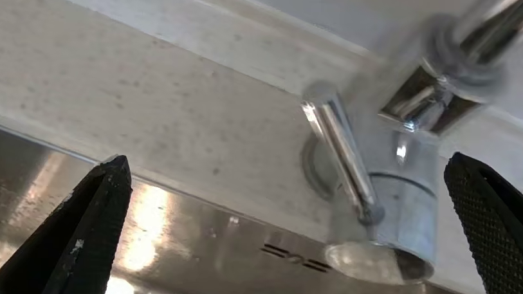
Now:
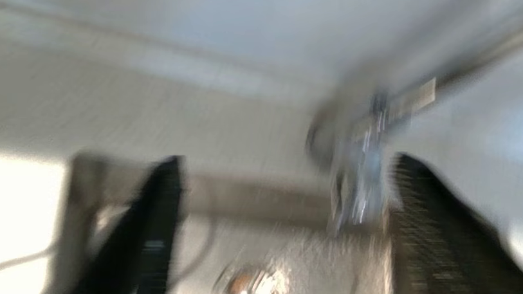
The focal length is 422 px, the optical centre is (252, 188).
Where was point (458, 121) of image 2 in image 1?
out of view
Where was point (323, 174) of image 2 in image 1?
[321, 202]
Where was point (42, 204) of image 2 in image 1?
out of view
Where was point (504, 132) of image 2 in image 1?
out of view
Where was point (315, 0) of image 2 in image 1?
out of view
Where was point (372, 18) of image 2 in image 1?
out of view
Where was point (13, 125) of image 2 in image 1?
out of view
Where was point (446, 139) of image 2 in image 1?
out of view
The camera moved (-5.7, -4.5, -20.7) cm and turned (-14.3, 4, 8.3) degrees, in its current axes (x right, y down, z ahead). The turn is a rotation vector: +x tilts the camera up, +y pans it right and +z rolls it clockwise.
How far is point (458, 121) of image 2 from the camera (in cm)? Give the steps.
In image 1: out of view, so can't triangulate
Estimated depth ≈ 48.2 cm
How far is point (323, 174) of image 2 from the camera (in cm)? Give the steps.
In image 1: (321, 202)
Lens distortion: small
Corrected for the turn = (321, 202) rotated by (14.3, -4, -8.3) degrees = (286, 88)
Disparity in y = 88 - 174 = -86 px
Pixels from centre = 88 - 188 = -100 px
Depth = (focal length × move down - pixels from centre × move ahead) / disparity = (422 × (-4.5) - (-100) × (-20.7)) / (-86) = (-1899 - 2070) / (-86) = -3969 / (-86) = 46.2 cm
